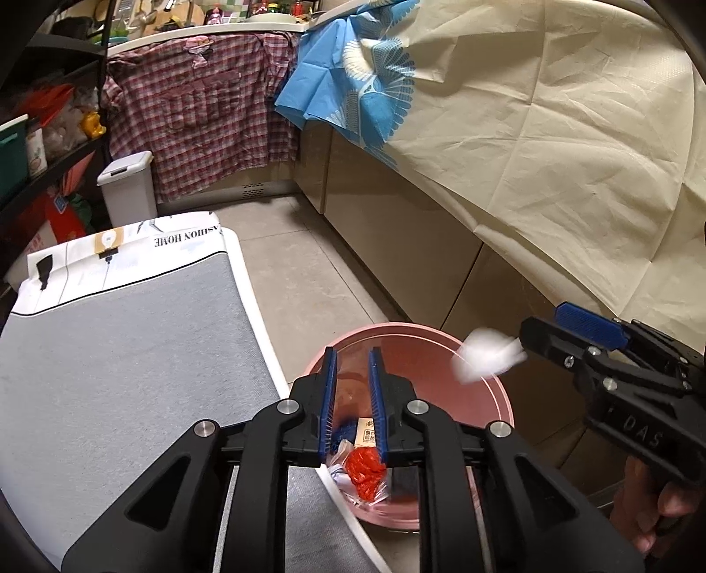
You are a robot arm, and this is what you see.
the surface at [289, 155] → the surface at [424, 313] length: 877 mm.
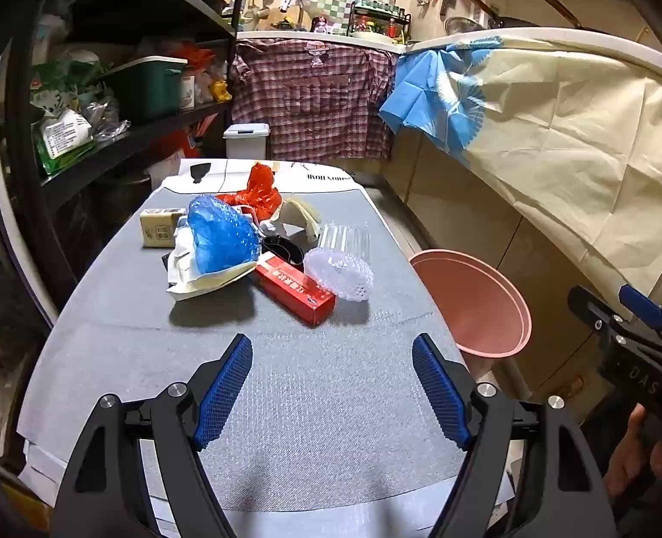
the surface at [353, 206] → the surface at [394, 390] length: 349 mm.
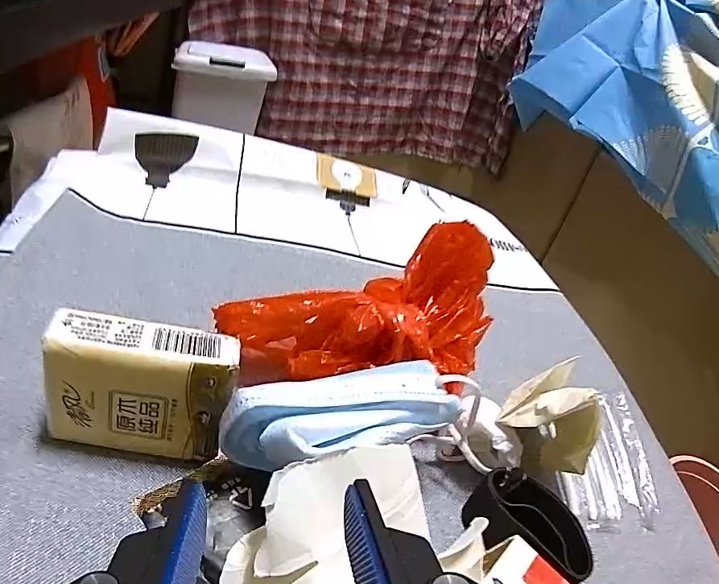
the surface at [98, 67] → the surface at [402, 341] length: 669 mm.
